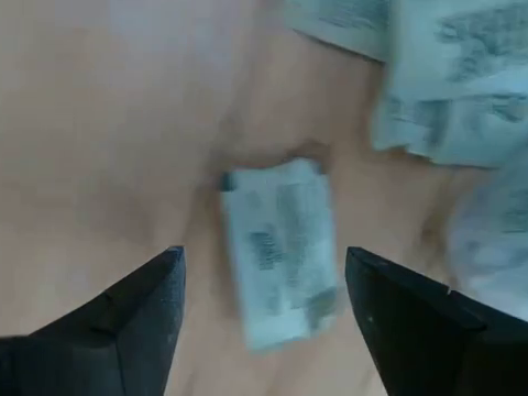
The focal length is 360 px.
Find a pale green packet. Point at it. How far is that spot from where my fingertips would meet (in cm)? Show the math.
Where the fingertips would meet: at (271, 259), depth ≈ 10.9 cm
Pale green packet: at (276, 199), depth ≈ 11.8 cm
Forward = object depth - fingertip depth = 11.8 - 10.9 = 0.9 cm
Right of the fingertips ≈ 0.3 cm
Down from the fingertips ≈ -1.8 cm
Total distance = √(forward² + right² + down²) = √(0.9² + 0.3² + (-1.8)²) = 2.0 cm
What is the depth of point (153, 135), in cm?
11.3
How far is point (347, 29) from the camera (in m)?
0.11
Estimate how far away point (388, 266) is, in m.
0.09
